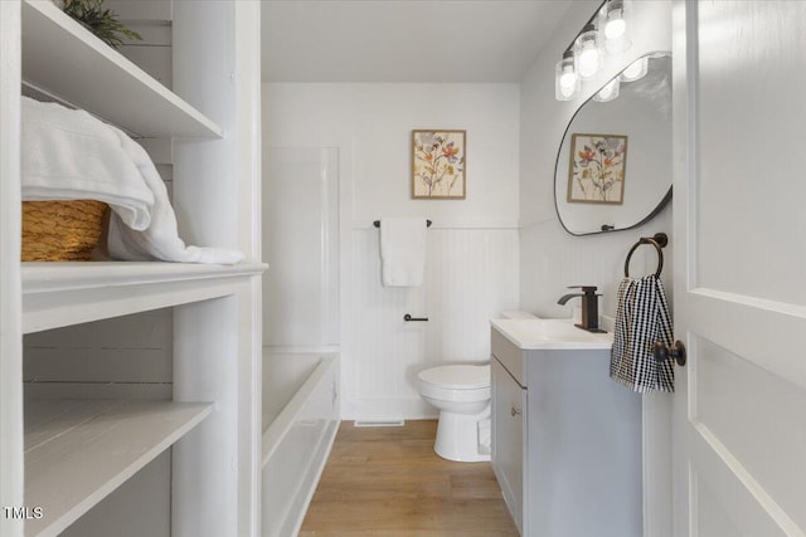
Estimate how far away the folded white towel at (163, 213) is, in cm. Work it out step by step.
Opposite edges: (114, 128), (241, 262)
Physical size ≈ 33.9 cm
Size in pixels = √((241 − 114)² + (262 − 128)²) = 185 px
Focal length ≈ 370 px
Distance from the camera = focal length × physical size / size in pixels = 370 × 33.9 / 185 = 67.8 cm
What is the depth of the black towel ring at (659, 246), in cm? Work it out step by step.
Opposite edges: (656, 233), (656, 277)
Physical size ≈ 13.8 cm
Size in pixels = 277 − 233 = 44 px
Distance from the camera = focal length × physical size / size in pixels = 370 × 13.8 / 44 = 116.0 cm
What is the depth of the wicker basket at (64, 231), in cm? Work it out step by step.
Opposite edges: (21, 230), (104, 230)
Physical size ≈ 13.1 cm
Size in pixels = 104 − 21 = 83 px
Distance from the camera = focal length × physical size / size in pixels = 370 × 13.1 / 83 = 58.4 cm
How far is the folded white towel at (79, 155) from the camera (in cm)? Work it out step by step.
Opposite edges: (20, 158), (152, 193)
Physical size ≈ 18.2 cm
Size in pixels = √((152 − 20)² + (193 − 158)²) = 137 px
Distance from the camera = focal length × physical size / size in pixels = 370 × 18.2 / 137 = 49.2 cm
